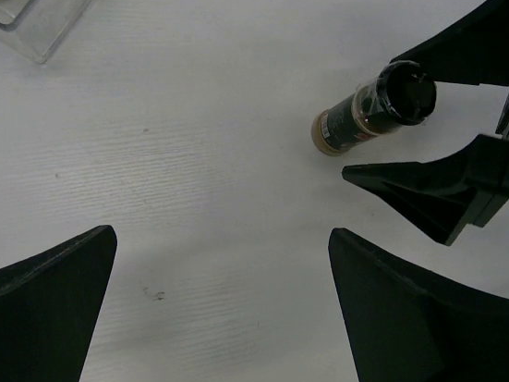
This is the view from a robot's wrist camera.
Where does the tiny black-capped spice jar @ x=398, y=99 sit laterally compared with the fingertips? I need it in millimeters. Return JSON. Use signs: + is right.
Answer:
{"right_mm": 102}
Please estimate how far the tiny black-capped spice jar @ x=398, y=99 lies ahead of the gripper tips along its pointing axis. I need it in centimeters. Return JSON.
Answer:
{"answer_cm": 9.6}
